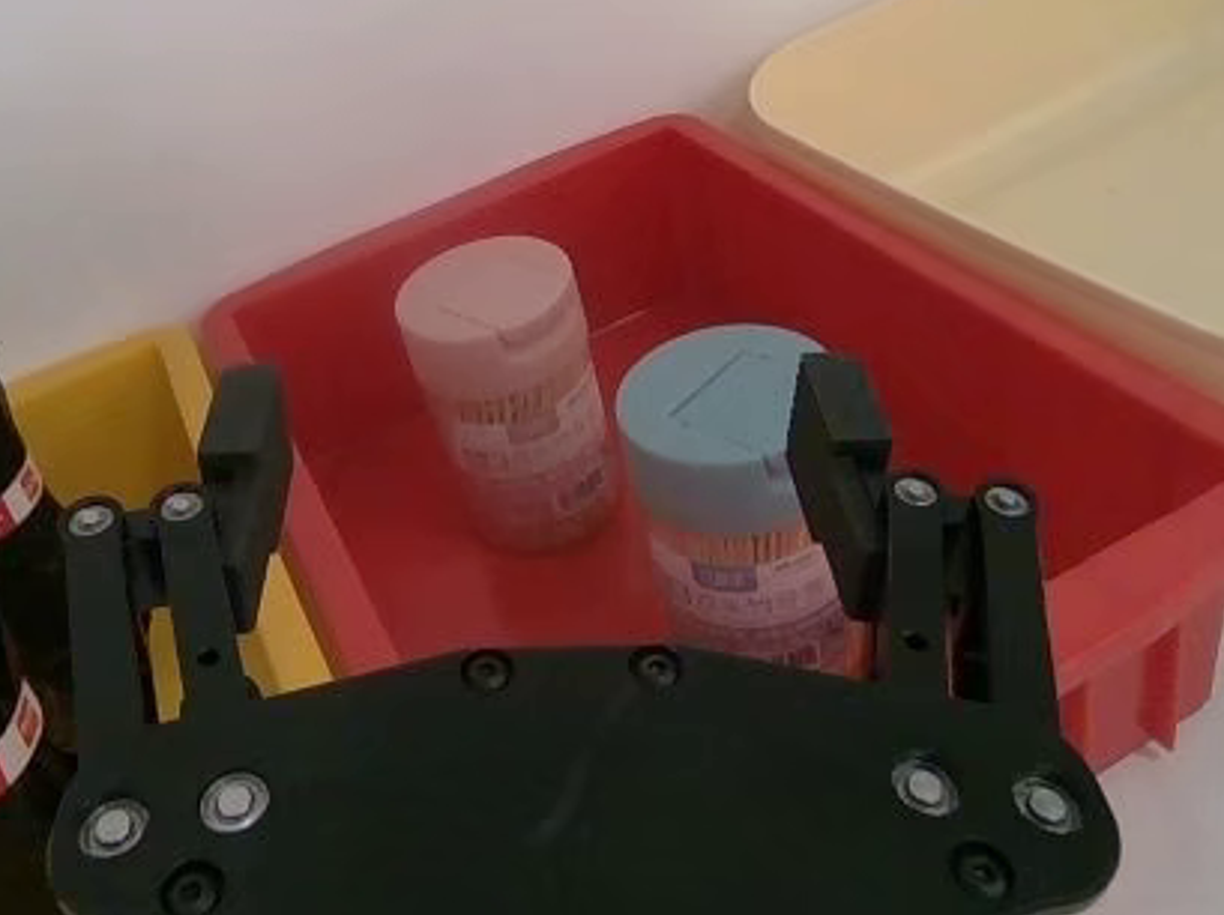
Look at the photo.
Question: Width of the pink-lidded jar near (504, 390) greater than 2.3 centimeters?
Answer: Yep.

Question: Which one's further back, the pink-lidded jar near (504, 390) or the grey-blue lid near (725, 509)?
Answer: pink-lidded jar

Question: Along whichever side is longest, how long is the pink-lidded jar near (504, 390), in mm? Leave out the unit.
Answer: 91

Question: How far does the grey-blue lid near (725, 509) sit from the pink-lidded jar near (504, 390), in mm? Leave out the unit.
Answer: 83

